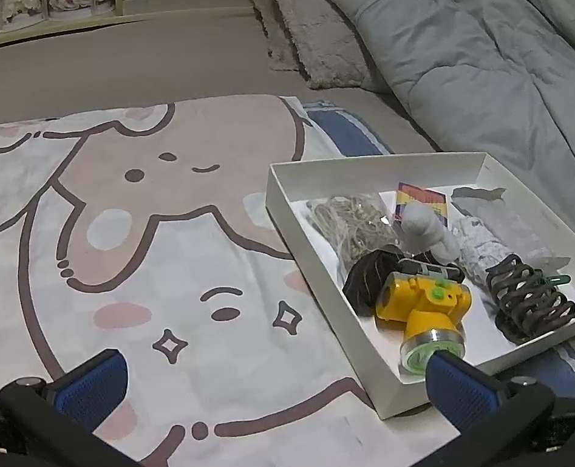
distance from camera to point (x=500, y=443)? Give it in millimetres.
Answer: Around 69 millimeters.
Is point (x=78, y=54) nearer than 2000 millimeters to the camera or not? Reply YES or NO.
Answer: YES.
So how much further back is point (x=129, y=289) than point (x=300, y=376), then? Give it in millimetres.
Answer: That's about 52 millimeters.
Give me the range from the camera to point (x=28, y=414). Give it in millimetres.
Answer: 74 millimeters from the camera.
